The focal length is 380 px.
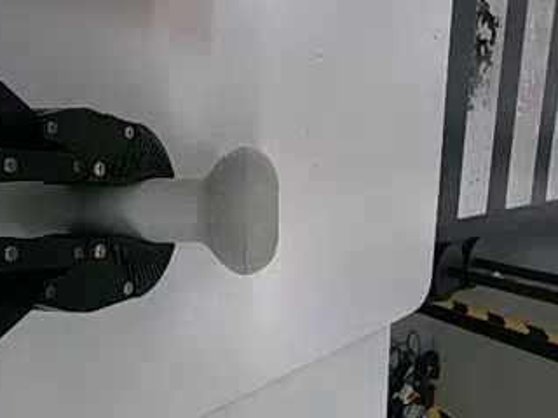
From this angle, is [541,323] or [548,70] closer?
[541,323]

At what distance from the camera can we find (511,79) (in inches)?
93.85

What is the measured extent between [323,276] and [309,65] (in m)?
0.18

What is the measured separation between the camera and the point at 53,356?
0.682 ft

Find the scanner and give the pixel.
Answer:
(244,211)

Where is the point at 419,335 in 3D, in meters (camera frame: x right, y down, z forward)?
(0.758, 0.683, 2.012)

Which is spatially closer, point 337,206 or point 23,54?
point 23,54

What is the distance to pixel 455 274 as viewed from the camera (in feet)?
6.64

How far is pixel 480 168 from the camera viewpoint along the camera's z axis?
88.63 inches

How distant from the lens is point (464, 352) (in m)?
1.99

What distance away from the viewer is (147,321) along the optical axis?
24.0 centimetres

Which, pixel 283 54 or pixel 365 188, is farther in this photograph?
pixel 365 188

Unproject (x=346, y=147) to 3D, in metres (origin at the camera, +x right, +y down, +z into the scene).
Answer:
(0.060, -0.056, 0.337)

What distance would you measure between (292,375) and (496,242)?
8.778 feet

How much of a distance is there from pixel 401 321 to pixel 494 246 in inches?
44.89

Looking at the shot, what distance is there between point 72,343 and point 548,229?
4.05 m

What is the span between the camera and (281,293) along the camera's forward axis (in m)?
0.31

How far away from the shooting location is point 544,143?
9.768 feet
